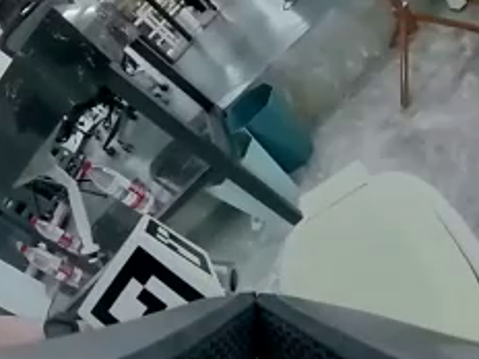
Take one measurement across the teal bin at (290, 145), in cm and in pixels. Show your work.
Actual span ≈ 34.1 cm
Edges: (240, 98), (304, 162)
Span in the image = sqrt((304 - 240)^2 + (162 - 98)^2) = 91 px
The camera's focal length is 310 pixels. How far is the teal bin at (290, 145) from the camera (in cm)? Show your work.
Depth = focal length * actual span / span in the image = 310 * 34.1 / 91 = 116.2 cm
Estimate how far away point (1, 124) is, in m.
0.55
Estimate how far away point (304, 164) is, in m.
1.15
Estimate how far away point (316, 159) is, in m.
1.13
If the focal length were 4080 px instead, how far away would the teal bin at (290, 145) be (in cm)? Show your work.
Depth = focal length * actual span / span in the image = 4080 * 34.1 / 91 = 1528.9 cm
